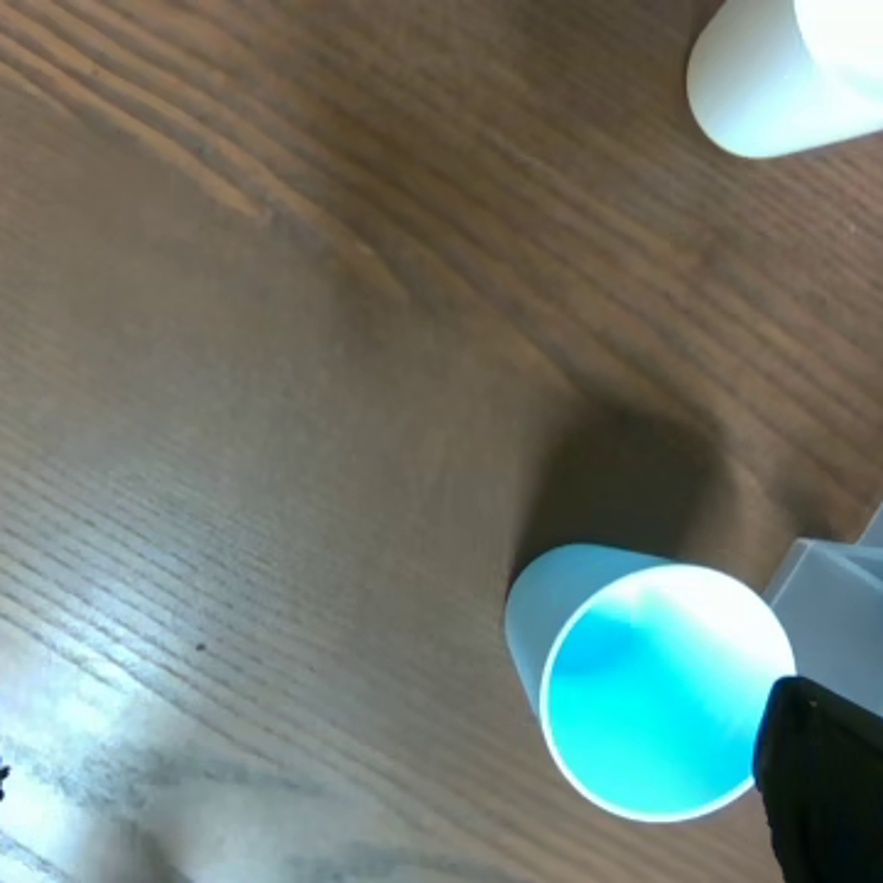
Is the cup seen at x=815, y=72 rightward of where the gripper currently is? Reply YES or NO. YES.
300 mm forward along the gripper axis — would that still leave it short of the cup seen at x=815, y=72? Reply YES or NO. NO.
